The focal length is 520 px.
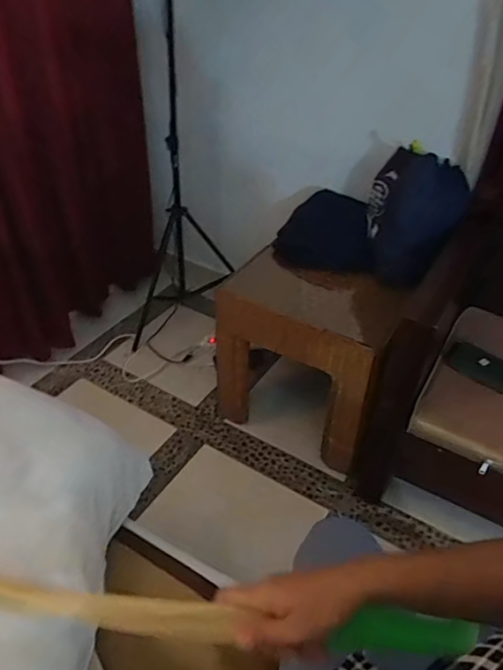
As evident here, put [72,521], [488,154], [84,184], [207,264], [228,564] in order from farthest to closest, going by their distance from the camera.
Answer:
[207,264] > [84,184] > [488,154] > [228,564] > [72,521]

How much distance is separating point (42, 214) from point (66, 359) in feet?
1.633

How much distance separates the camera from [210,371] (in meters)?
1.736

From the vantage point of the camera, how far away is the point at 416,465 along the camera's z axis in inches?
47.85

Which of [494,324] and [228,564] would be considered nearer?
[228,564]

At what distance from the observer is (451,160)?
4.012ft

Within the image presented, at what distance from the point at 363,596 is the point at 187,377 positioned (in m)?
1.321

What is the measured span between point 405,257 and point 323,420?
1.637ft

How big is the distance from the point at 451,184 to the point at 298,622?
1.110m

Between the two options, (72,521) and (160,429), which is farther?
(160,429)

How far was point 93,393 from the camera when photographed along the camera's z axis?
162.4 cm

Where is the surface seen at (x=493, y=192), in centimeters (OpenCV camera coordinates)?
(59.2, -34.8, 128.0)

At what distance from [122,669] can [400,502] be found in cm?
93.7

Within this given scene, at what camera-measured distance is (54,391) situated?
1.794 meters

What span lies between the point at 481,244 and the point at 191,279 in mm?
1225

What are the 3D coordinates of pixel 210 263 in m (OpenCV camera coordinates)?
(-0.167, -0.293, 2.137)

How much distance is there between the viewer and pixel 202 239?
1959mm

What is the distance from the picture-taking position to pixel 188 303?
6.704 feet

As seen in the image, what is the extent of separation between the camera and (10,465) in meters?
0.561

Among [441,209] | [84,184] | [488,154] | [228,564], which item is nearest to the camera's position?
[228,564]

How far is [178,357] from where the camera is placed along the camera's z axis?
1862mm

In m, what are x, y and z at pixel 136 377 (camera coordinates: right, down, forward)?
(-0.386, 0.143, 1.756)
